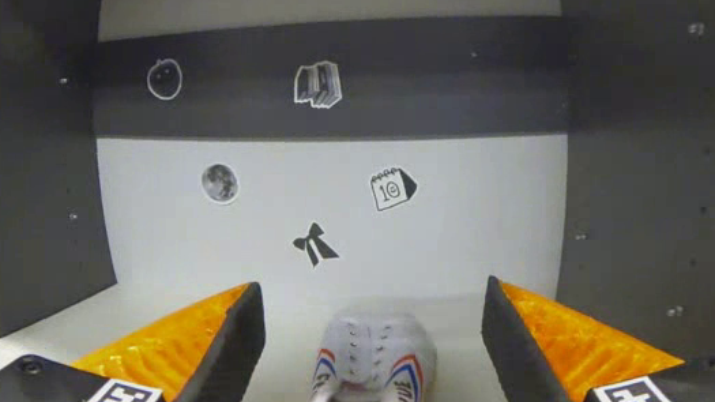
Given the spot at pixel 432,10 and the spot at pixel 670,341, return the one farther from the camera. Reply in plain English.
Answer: The spot at pixel 432,10 is farther.
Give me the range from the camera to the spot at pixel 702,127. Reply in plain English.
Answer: The depth is 15.5 centimetres.
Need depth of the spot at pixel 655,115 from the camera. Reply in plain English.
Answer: Maybe 20.0 centimetres.
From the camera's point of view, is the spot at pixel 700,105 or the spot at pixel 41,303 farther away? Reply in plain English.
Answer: The spot at pixel 41,303.
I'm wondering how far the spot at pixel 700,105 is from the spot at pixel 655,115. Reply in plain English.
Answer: It's about 4.9 centimetres.
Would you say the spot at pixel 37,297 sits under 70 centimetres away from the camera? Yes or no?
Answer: yes
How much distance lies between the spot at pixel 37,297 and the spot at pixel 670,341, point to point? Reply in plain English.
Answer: Roughly 49.9 centimetres in a straight line.
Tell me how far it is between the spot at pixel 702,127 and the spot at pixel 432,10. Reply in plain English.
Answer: Somewhere around 26.5 centimetres.
